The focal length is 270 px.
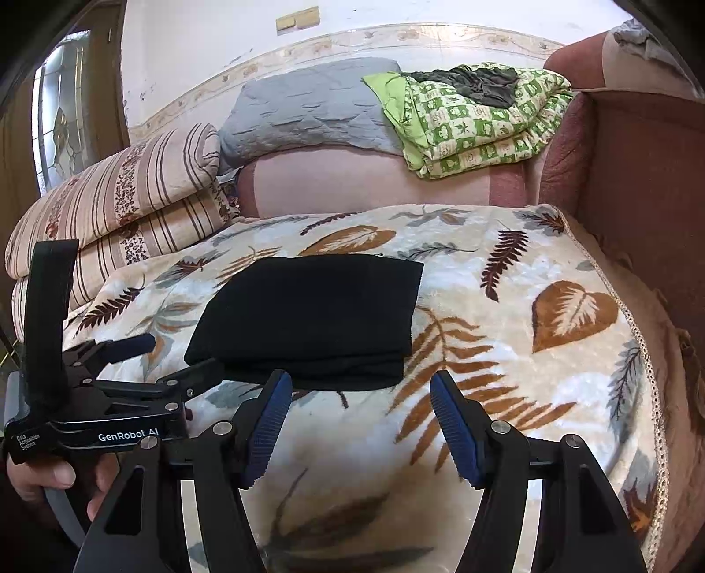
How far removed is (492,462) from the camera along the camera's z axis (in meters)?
0.06

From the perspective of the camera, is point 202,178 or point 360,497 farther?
point 202,178

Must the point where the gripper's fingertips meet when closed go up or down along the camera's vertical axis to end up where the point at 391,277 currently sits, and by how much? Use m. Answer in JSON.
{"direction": "up", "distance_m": 0.060}

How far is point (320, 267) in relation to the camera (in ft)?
0.90

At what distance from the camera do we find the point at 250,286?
0.877 feet

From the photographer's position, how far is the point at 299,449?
0.17 m

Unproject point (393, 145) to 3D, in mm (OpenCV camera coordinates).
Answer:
(78, -363, 545)

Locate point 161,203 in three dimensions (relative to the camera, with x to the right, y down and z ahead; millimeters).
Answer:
(-422, -214, 437)

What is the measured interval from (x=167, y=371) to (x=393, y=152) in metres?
0.60

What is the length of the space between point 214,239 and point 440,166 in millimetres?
522

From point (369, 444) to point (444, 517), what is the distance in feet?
0.24

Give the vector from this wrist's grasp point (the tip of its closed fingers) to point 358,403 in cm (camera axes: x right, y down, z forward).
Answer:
(-0.2, 4.0, 6.9)

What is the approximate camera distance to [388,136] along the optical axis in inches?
21.21

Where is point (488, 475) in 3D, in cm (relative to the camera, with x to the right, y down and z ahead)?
(3.7, 4.9, 6.0)

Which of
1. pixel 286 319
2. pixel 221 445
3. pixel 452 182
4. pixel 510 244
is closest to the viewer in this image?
pixel 221 445

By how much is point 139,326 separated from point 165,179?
33.2cm

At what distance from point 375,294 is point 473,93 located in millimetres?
522

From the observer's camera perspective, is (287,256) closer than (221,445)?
No

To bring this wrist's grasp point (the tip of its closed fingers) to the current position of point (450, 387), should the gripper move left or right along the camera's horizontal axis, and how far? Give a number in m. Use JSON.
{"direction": "right", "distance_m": 0.035}

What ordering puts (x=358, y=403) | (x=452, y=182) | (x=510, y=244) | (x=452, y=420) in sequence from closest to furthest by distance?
(x=452, y=420) → (x=358, y=403) → (x=510, y=244) → (x=452, y=182)

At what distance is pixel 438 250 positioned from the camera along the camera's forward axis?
1.216 ft

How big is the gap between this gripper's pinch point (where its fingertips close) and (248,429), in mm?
65

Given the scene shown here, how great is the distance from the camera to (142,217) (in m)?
0.43

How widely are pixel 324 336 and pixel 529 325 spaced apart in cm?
20.5

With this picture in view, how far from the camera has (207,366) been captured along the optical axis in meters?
0.15

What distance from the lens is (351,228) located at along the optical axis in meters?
0.50
